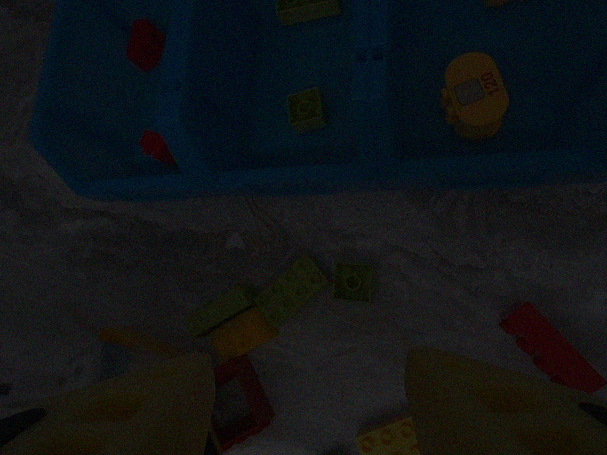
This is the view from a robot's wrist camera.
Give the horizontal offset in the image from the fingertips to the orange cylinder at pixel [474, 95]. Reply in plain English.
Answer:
The left-right offset of the orange cylinder at pixel [474, 95] with respect to the end effector is 5.2 inches right.
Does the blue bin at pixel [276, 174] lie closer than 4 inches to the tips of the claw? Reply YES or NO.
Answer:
NO
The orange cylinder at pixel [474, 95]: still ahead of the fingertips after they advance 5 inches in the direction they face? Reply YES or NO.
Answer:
YES
